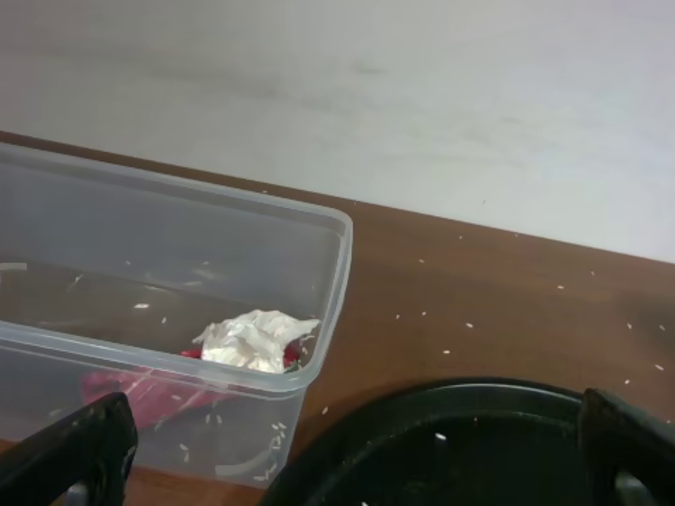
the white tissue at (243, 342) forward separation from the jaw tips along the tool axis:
19.1 centimetres
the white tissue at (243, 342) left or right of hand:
left
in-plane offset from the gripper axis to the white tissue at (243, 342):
8.2 centimetres to the left / 12.6 centimetres down
